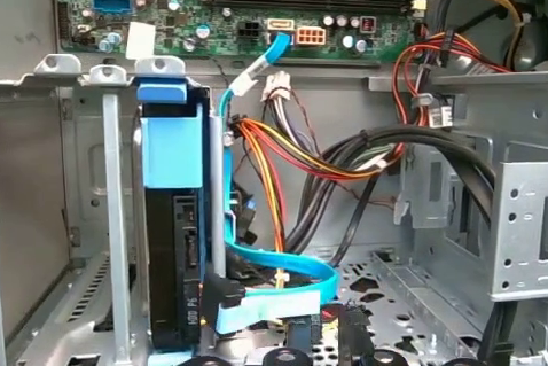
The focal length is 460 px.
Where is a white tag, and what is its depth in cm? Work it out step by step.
Position in the image: (140, 39)
Edges: (127, 39), (154, 43)
Size in pixels = sqrt((154 - 127)^2 + (43 - 39)^2) = 27 px
Real size ≈ 1.4 cm
Distance = focal length * real size / size in pixels = 460 * 1.4 / 27 = 23.9 cm
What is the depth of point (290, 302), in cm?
16.9
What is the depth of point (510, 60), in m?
0.313
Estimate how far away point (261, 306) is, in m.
0.168
